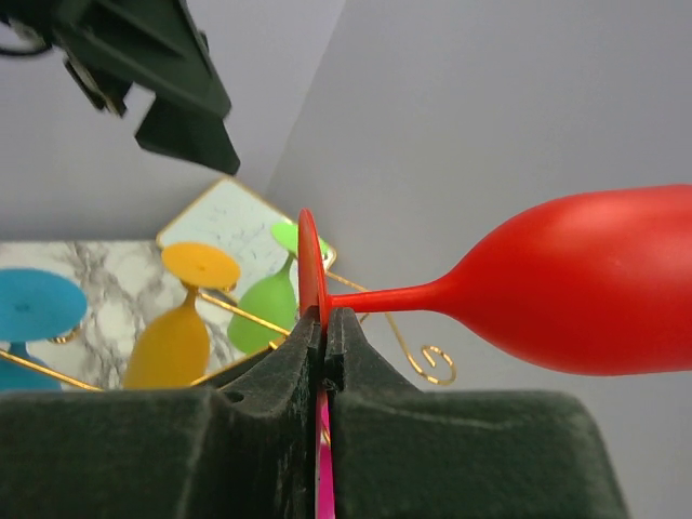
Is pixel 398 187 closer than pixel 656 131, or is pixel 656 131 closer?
pixel 656 131

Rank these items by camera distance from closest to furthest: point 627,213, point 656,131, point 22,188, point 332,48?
point 627,213 → point 656,131 → point 22,188 → point 332,48

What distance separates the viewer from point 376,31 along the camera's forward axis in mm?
774

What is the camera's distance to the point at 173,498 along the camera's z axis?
2.9 centimetres

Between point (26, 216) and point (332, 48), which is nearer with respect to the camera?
point (26, 216)

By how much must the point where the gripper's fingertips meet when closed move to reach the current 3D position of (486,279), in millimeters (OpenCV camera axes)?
(59, -11, 11)

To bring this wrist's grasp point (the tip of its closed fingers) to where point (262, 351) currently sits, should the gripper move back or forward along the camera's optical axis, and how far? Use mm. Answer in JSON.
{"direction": "forward", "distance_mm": 216}

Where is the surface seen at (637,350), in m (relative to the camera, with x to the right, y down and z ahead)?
(0.103, 0.032, 0.149)

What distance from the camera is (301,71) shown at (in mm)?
857

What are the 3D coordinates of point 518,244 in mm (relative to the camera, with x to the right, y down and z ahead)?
(64, -6, 158)

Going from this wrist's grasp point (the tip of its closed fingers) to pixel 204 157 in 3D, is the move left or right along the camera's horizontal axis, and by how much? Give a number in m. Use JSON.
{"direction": "left", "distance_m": 0.093}

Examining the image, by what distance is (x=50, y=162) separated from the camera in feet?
2.199

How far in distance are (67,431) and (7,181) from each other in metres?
0.809

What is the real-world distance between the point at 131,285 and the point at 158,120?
1.682 feet

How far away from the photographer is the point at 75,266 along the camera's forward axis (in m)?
0.699

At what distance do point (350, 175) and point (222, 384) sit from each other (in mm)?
597

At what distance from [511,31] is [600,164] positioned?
0.237m

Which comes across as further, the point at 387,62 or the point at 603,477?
the point at 387,62

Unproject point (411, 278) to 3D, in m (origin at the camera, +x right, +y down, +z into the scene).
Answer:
(0.114, 0.030, 0.767)

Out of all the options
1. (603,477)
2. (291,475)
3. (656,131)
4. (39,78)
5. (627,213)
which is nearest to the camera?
(603,477)

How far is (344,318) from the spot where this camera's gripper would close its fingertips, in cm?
2.1

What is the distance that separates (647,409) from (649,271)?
1.705 ft

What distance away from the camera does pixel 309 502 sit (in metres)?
0.076

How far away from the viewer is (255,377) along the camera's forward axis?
8.6 centimetres

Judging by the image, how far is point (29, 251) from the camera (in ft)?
2.234

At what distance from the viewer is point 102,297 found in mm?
676

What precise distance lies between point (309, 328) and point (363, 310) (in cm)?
4.7
